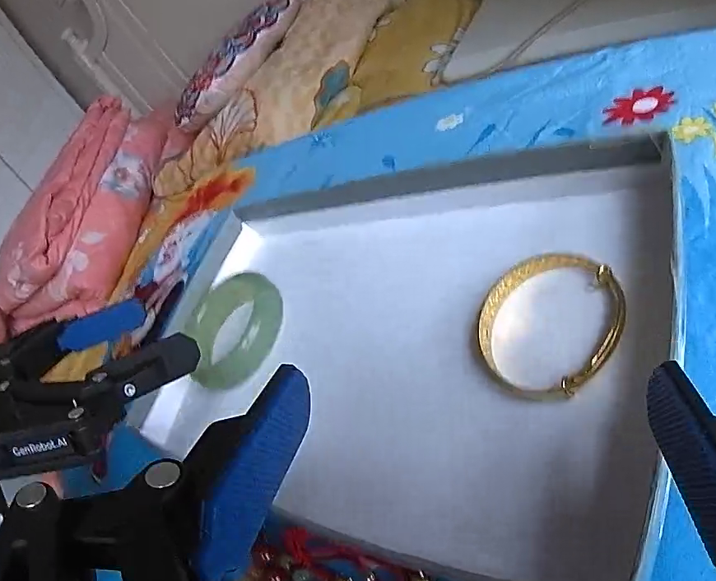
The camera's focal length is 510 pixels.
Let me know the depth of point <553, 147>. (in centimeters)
Around 19.7 cm.
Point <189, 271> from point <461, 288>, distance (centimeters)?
Around 28.2 cm.
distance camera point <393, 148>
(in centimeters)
Around 33.5 cm.
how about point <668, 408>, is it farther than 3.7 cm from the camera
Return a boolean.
True
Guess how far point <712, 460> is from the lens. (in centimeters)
Around 6.8 cm.
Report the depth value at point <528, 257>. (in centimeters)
Around 21.1 cm.
